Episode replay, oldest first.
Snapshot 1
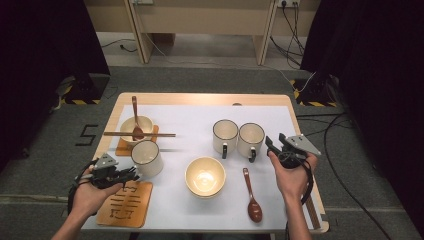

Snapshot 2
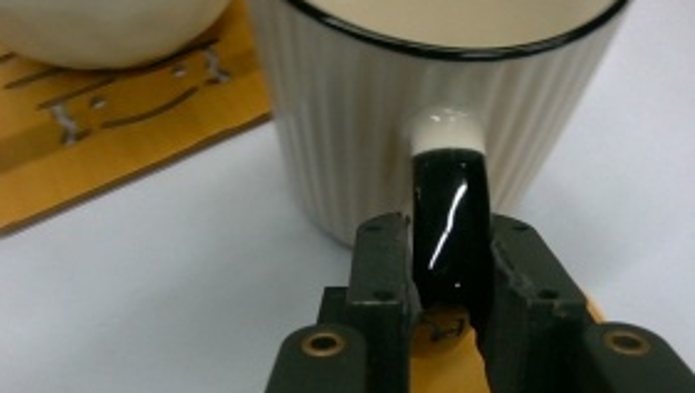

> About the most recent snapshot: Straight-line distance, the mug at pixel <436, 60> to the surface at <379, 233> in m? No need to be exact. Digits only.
0.03
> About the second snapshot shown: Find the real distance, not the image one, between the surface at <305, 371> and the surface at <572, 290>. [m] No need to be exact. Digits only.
0.04
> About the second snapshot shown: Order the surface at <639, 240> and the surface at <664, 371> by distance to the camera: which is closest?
surface at <664, 371>
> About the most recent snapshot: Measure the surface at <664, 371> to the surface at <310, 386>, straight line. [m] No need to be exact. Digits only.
0.04
